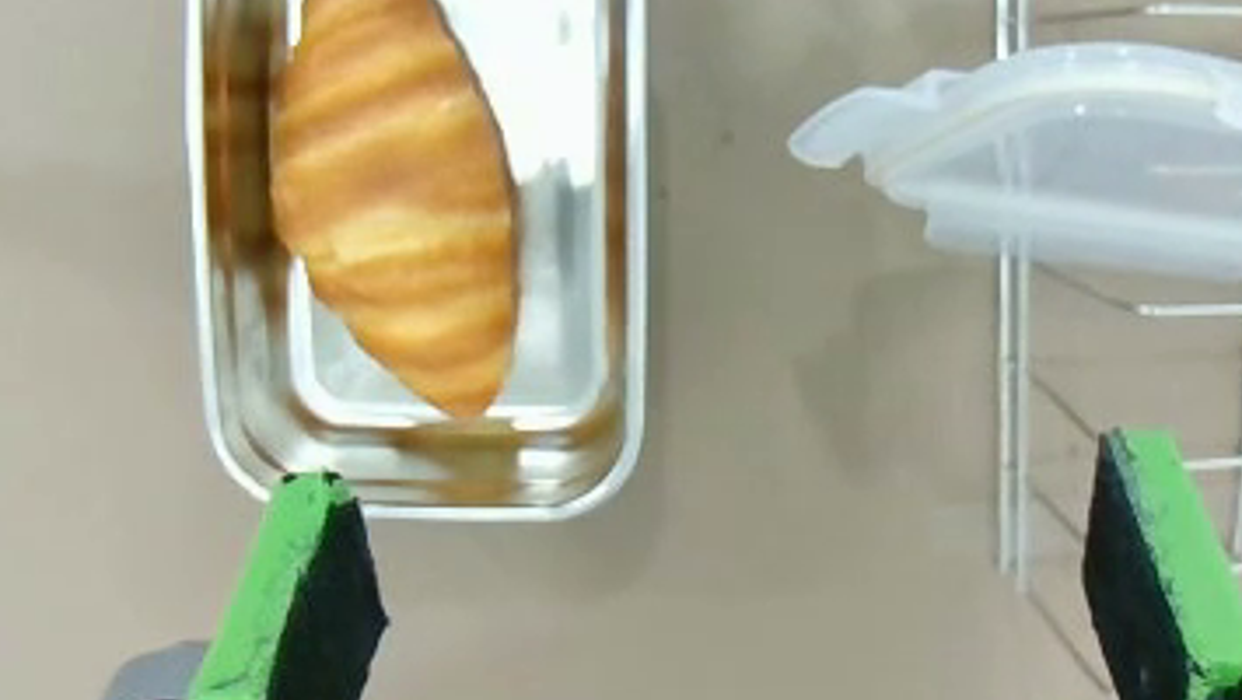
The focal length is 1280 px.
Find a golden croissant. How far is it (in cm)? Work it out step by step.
Pixel: (393, 173)
Edge pixels: (276, 182), (510, 172)
Size in pixels = sqrt((510 - 276)**2 + (182 - 172)**2) = 234 px
Physical size ~ 6.8 cm
Distance = focal length * physical size / size in pixels = 1280 * 6.8 / 234 = 37.2 cm
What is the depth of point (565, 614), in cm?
41.8
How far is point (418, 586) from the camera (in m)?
0.414
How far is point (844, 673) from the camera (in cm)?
42.5
